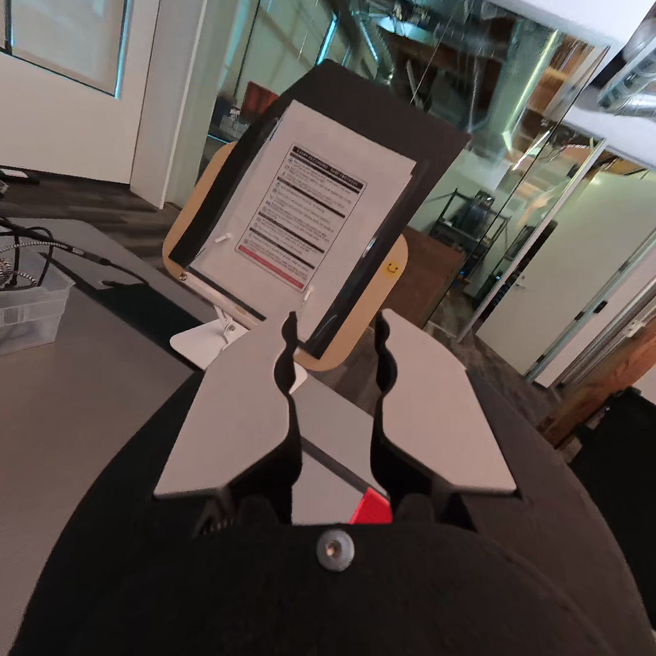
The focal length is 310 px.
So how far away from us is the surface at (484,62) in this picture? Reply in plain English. 3.75 meters or so.
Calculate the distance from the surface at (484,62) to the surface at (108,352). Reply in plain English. Around 5.11 meters, point to point.
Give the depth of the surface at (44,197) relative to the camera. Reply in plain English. Close to 2.37 meters.
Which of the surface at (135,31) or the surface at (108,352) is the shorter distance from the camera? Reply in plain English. The closer one is the surface at (108,352).
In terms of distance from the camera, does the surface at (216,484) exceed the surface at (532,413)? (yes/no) No.
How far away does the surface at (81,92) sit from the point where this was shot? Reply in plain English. Somewhere near 2.54 meters.
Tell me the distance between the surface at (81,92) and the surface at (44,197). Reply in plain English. That's roughly 0.91 meters.
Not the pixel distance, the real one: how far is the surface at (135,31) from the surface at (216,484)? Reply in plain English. About 3.82 meters.
